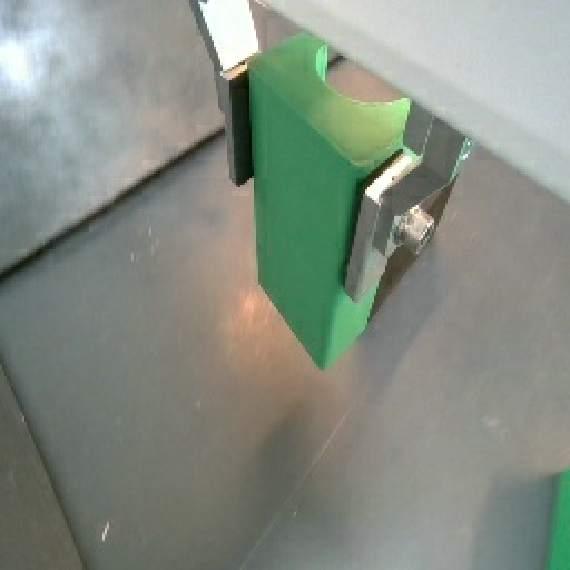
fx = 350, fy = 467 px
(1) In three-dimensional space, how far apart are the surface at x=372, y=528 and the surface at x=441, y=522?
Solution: Approx. 4.3 cm
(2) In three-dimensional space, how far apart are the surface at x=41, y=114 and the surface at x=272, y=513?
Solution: Approx. 30.3 cm
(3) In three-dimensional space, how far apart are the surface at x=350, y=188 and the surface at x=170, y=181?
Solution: Approx. 26.7 cm
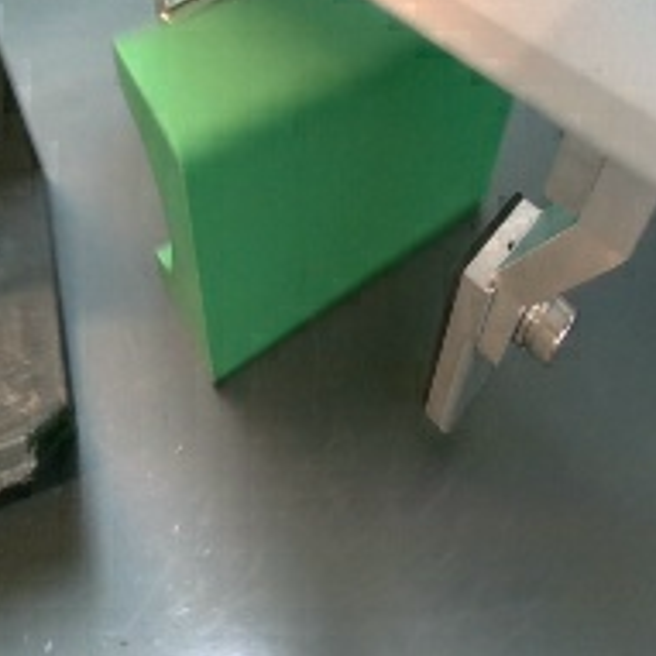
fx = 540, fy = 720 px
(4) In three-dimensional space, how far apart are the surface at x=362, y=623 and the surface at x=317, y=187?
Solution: Approx. 7.5 cm
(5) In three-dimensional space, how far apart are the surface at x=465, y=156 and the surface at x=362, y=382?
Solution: Approx. 5.8 cm
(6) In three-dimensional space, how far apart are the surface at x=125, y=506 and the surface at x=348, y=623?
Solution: Approx. 5.8 cm
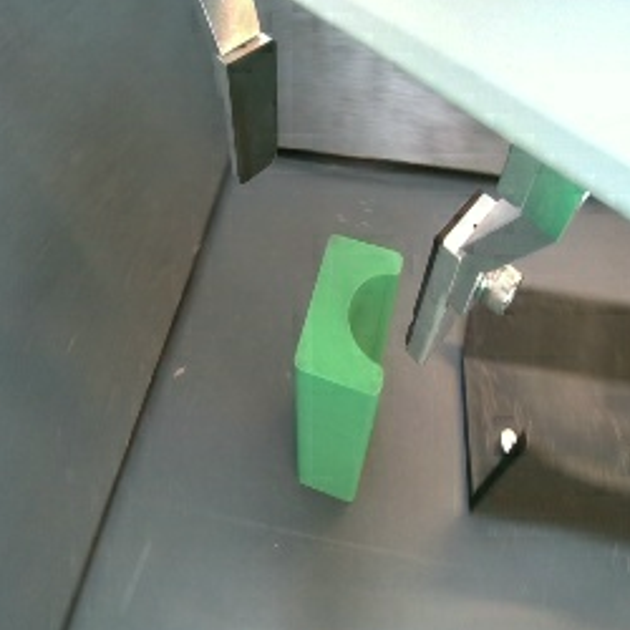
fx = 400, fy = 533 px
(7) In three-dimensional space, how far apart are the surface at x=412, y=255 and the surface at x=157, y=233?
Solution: Approx. 19.7 cm
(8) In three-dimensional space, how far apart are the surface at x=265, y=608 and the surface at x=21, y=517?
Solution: Approx. 12.8 cm
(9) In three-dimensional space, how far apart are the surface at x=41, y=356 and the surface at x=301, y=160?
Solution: Approx. 24.8 cm
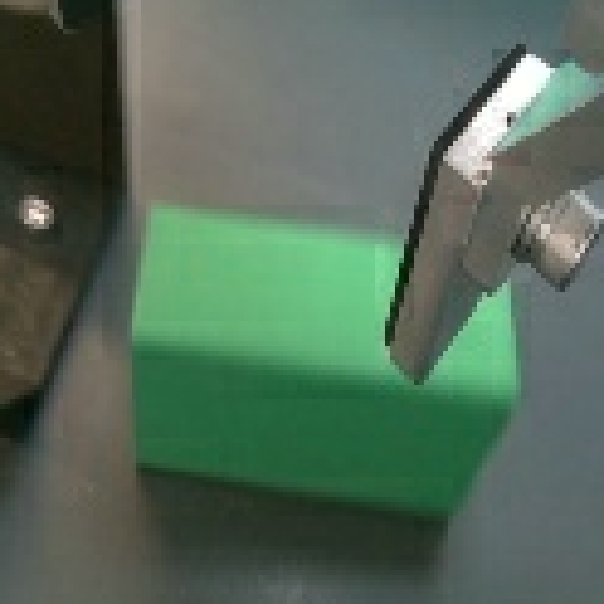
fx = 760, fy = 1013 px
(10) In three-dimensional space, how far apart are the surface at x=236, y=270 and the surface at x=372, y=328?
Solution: Approx. 3.8 cm
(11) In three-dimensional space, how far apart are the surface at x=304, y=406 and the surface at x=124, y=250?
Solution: Approx. 10.0 cm
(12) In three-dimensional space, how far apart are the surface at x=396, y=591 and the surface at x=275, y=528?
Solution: Approx. 3.9 cm
